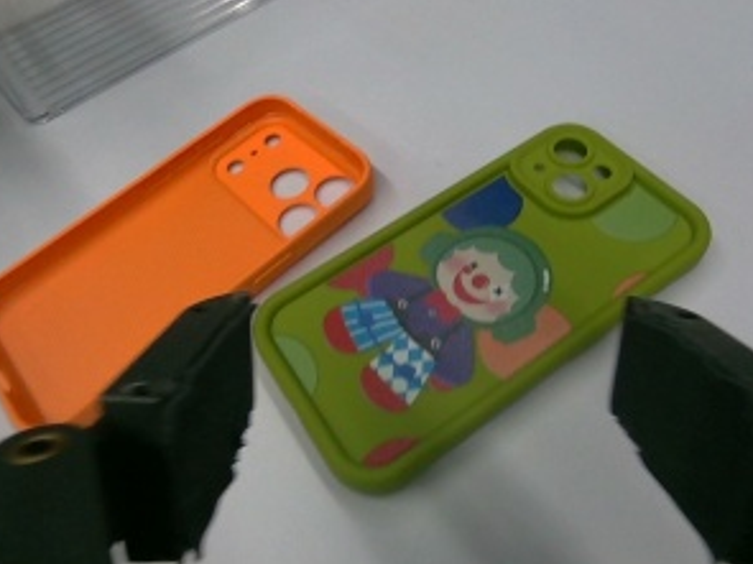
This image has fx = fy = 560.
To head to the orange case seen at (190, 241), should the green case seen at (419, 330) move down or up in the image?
up

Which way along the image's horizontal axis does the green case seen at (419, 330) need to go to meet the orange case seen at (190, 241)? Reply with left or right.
left

